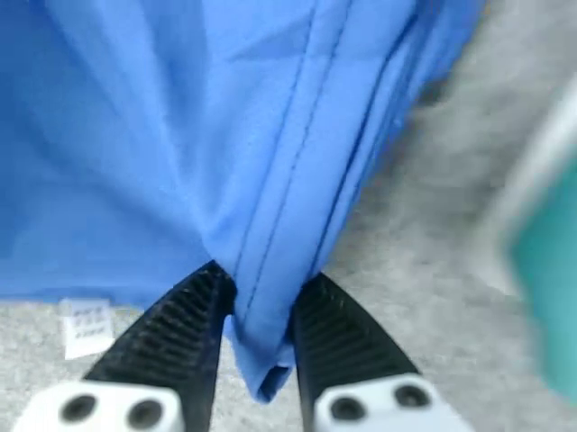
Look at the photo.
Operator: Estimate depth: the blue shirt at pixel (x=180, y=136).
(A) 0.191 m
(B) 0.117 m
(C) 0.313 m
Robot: (B) 0.117 m
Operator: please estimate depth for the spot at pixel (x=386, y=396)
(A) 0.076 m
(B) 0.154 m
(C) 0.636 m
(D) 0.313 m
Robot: (A) 0.076 m
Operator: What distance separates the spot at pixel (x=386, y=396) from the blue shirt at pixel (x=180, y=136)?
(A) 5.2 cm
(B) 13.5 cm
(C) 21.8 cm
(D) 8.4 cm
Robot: (D) 8.4 cm
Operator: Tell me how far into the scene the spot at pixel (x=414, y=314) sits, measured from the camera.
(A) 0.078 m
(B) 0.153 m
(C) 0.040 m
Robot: (B) 0.153 m
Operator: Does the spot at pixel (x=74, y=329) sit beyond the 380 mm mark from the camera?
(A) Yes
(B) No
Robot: (B) No
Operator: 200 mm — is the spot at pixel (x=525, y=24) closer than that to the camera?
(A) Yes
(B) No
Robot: (A) Yes
